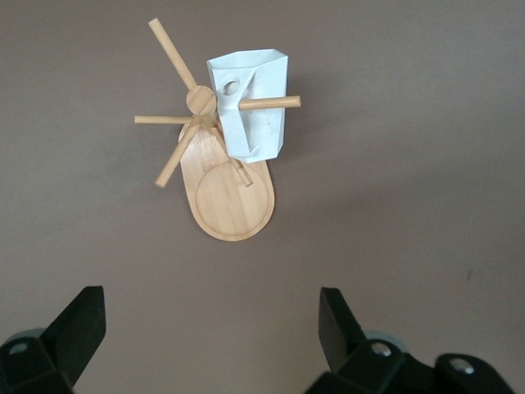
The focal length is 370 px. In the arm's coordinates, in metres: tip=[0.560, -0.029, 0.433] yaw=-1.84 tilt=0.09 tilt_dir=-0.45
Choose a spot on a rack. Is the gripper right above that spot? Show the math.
Rack: pixel (232, 201)
Spot straight below the gripper: (225, 209)
Offset right in the image ≈ 0.011 m
Offset up in the image ≈ 0.012 m
Image right, in the arm's axes = (cos(yaw), sin(yaw)) = (cos(-1.84), sin(-1.84)) = (-0.266, -0.964)
Image up, in the arm's axes = (-sin(yaw), cos(yaw)) = (0.964, -0.266)
Move = offset right × image right + offset up × image up = 0.011 × (-0.266, -0.964) + 0.012 × (0.964, -0.266) = (0.009, -0.014) m
New position = tip + move = (0.560, -0.029) + (0.009, -0.014) = (0.569, -0.043) m
Length of the move = √(0.009² + (-0.014)²) = 0.017 m
Lined up (within 0.02 m)? 0.017 < 0.02, so yes
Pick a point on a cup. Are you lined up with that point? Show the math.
Cup: pixel (255, 115)
Spot straight below the gripper: (225, 209)
Offset right in the image ≈ 0.035 m
Offset up in the image ≈ 0.115 m
Image right, in the arm's axes = (cos(yaw), sin(yaw)) = (cos(-1.84), sin(-1.84)) = (-0.266, -0.964)
Image up, in the arm's axes = (-sin(yaw), cos(yaw)) = (0.964, -0.266)
Move = offset right × image right + offset up × image up = 0.035 × (-0.266, -0.964) + 0.115 × (0.964, -0.266) = (0.102, -0.064) m
New position = tip + move = (0.560, -0.029) + (0.102, -0.064) = (0.662, -0.093) m
Length of the move = √(0.102² + (-0.064)²) = 0.120 m
Lined up (within 0.02 m)? 0.120 ≥ 0.02, so no
